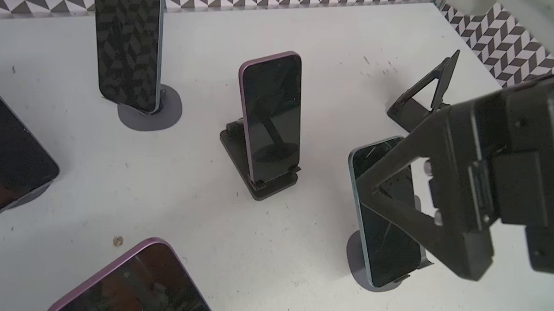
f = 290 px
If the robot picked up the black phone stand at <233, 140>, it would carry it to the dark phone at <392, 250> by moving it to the right in the frame.
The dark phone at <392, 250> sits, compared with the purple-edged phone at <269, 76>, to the right in the photo.
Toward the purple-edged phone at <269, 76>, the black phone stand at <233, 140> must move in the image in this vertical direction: up.
